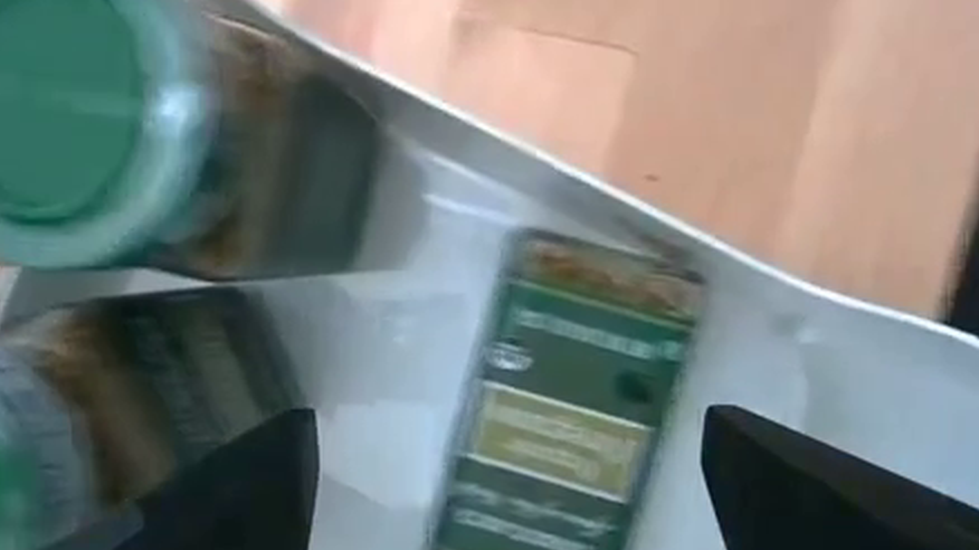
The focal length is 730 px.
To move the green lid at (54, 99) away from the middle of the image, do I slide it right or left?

left

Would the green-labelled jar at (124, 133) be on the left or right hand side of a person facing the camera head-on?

right

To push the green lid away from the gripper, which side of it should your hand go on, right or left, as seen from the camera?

right

